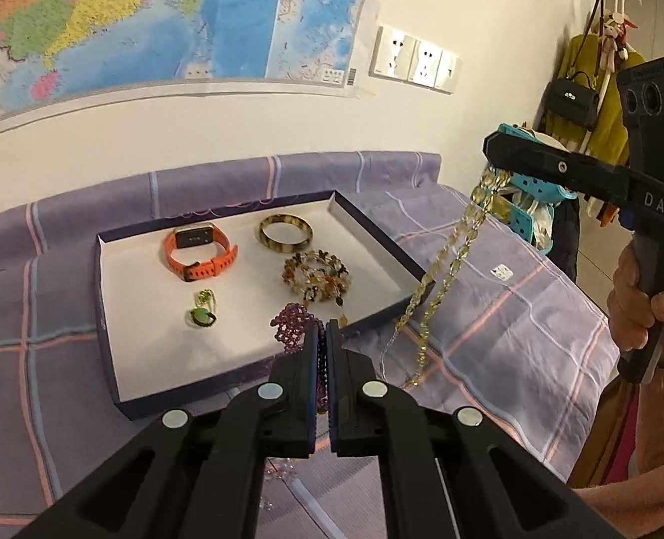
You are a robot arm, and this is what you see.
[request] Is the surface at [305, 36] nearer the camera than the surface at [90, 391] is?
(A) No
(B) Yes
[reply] A
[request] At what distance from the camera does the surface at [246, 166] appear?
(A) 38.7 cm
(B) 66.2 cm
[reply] A
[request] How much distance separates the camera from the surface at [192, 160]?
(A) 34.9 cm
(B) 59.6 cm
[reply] A
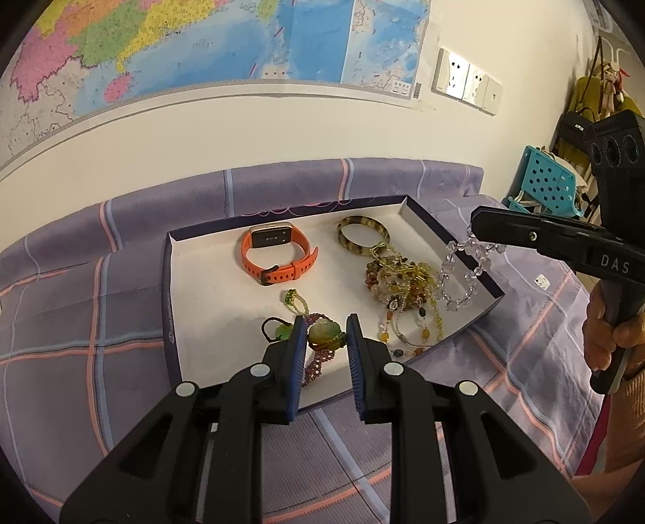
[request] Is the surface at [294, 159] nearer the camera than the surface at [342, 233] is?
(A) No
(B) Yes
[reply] A
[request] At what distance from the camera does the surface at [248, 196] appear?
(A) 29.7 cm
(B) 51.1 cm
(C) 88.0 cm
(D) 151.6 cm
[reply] A
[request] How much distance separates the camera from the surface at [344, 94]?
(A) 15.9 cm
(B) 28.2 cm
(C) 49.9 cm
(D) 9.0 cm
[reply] B
